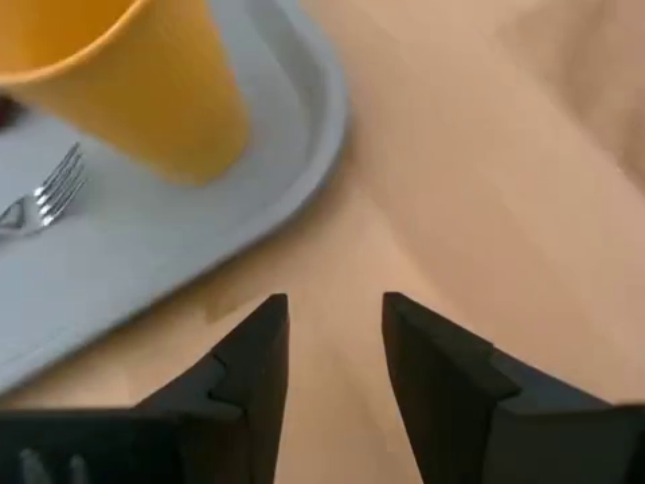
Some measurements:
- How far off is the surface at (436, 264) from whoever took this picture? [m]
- 0.186 metres.
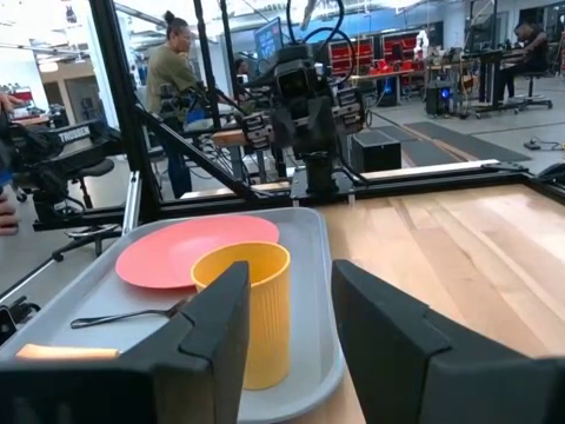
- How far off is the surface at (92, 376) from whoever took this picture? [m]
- 0.033 metres.
